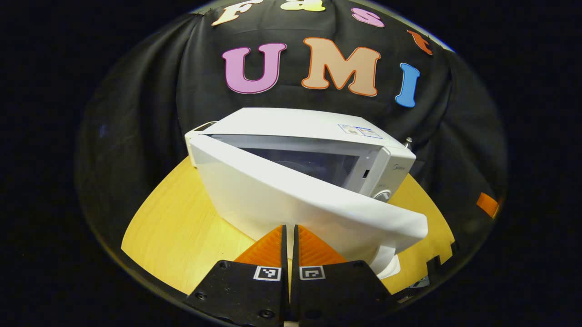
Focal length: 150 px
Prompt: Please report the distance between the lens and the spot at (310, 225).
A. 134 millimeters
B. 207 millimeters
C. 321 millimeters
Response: A.

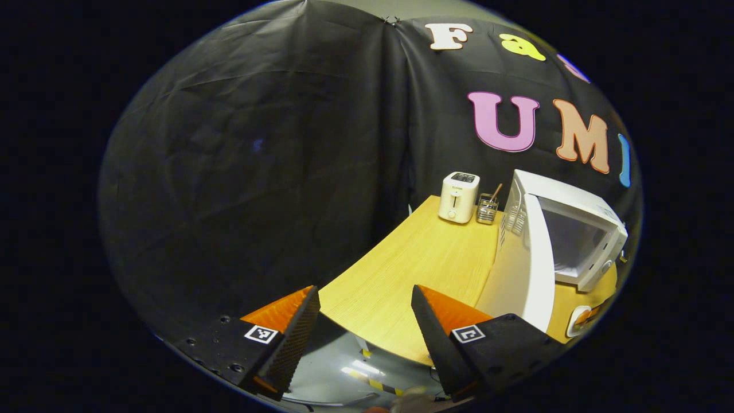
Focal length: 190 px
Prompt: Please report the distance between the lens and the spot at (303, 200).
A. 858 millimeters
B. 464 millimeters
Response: B.

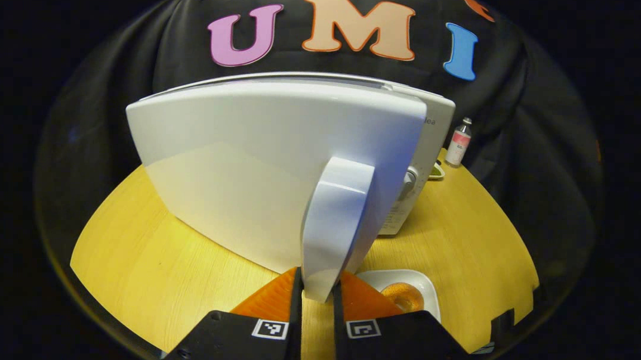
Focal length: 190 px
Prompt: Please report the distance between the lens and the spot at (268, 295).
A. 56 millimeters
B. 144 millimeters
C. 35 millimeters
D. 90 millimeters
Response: D.

